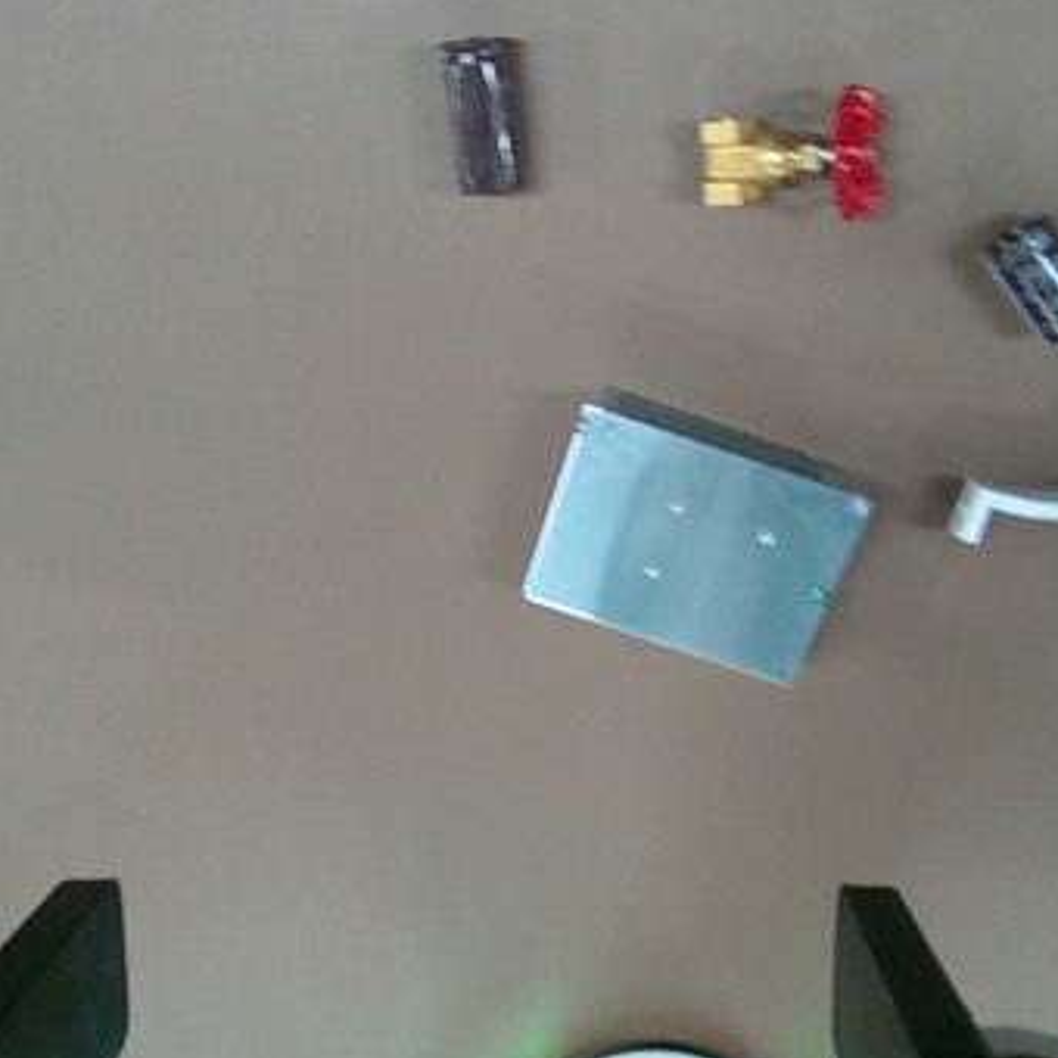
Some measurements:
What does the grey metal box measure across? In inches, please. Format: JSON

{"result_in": 5.2}

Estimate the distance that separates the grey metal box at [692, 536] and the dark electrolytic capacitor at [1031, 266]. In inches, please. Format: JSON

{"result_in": 7.0}

